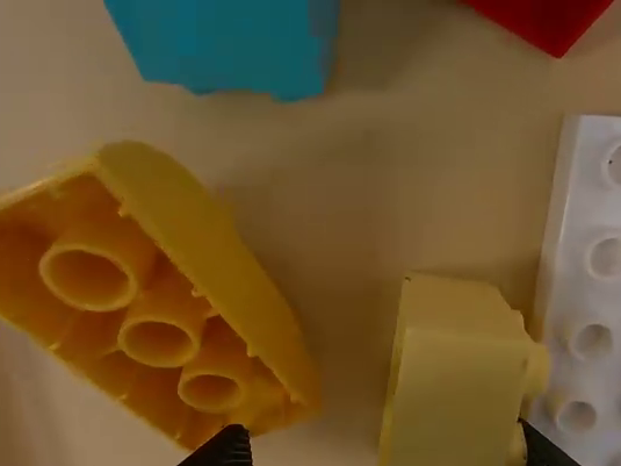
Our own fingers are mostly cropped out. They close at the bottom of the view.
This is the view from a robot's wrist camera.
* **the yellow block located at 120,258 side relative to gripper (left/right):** left
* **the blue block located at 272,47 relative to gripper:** 1.6 cm to the left, 7.5 cm up, 0.9 cm forward
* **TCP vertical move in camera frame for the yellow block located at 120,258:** up
